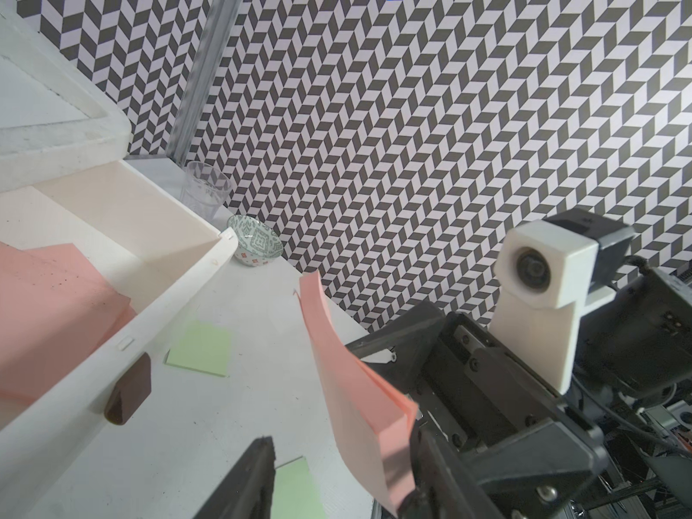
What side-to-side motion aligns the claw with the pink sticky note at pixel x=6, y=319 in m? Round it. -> Left by 0.18 m.
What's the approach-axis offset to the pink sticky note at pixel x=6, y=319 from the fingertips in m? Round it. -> Around 0.07 m.
